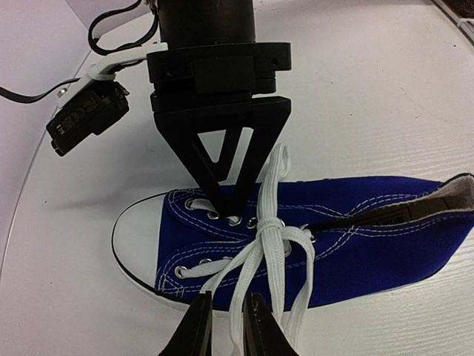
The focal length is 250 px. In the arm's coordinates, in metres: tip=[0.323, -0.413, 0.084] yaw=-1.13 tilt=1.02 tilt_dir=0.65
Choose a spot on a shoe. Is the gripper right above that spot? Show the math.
Shoe: at (321, 242)
Spot straight below the gripper: (231, 301)
Error right in the image ≈ 0.039 m
Error up in the image ≈ 0.029 m
Image right, in the arm's axes = (cos(yaw), sin(yaw)) = (cos(-1.13), sin(-1.13)) = (0.427, -0.904)
Image up, in the arm's axes = (-sin(yaw), cos(yaw)) = (0.904, 0.427)
Move = error right × image right + error up × image up = 0.039 × (0.427, -0.904) + 0.029 × (0.904, 0.427) = (0.043, -0.023) m
New position = tip + move = (0.323, -0.413) + (0.043, -0.023) = (0.366, -0.436) m
Length of the move = √(0.043² + (-0.023)²) = 0.049 m
Lined up (within 0.02 m)? 0.049 ≥ 0.02, so no
